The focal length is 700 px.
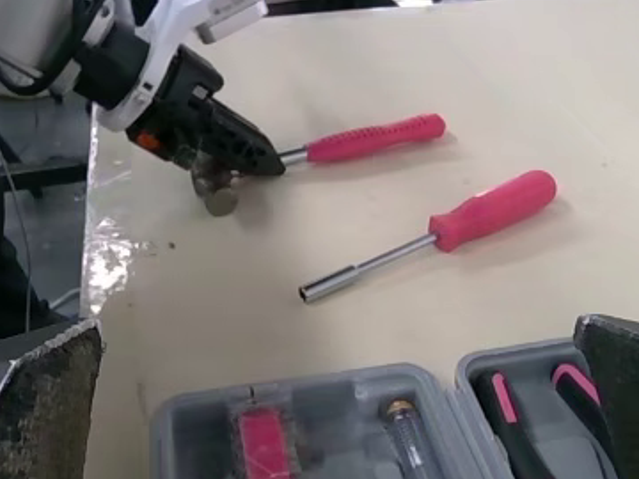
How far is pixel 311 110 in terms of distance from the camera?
54.0 cm

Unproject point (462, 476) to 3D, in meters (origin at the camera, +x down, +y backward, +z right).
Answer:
(0.087, -0.252, 0.052)

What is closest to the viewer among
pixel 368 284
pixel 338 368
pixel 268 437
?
pixel 268 437

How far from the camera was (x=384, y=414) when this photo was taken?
28.5 centimetres

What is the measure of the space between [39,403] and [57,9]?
321mm

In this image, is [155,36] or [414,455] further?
[155,36]

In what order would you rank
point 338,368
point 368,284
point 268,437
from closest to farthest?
point 268,437 < point 338,368 < point 368,284

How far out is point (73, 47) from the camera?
35.1cm

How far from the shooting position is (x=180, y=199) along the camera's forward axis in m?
0.437

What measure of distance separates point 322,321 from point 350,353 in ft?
0.084

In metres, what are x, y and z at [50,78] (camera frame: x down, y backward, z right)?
(-0.083, -0.359, -0.140)

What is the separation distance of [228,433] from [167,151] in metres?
0.198

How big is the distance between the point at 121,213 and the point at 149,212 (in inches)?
0.68

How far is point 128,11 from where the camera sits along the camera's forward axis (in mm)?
380

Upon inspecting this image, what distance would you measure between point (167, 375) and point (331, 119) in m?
0.272

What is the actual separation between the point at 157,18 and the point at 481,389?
0.839 ft

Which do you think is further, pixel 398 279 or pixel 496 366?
pixel 398 279

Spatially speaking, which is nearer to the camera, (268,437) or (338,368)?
(268,437)

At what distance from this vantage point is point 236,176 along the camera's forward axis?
45.2 centimetres

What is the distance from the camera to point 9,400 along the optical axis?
6.6 cm

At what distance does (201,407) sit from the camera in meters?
0.274

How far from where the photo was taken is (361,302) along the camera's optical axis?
0.359 m

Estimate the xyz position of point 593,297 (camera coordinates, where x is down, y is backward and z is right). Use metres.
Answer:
(0.030, -0.366, 0.141)
